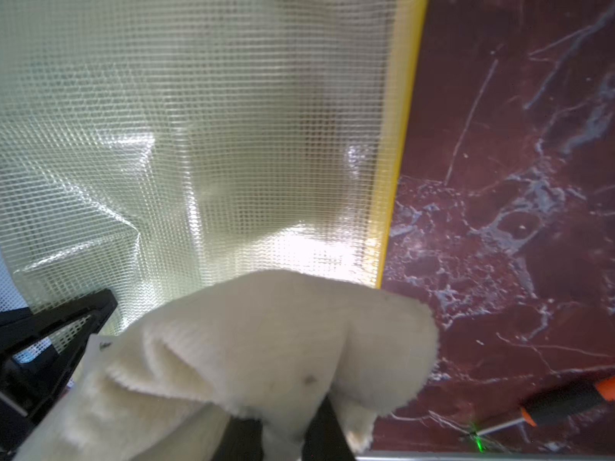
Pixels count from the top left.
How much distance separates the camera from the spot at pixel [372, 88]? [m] 0.146 metres
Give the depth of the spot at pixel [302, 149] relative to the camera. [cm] 15.6 centimetres
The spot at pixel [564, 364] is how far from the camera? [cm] 20.2 centimetres
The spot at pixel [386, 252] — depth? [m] 0.181 metres
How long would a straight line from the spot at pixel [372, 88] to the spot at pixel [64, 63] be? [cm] 17.2 centimetres
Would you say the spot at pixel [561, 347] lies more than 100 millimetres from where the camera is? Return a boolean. true
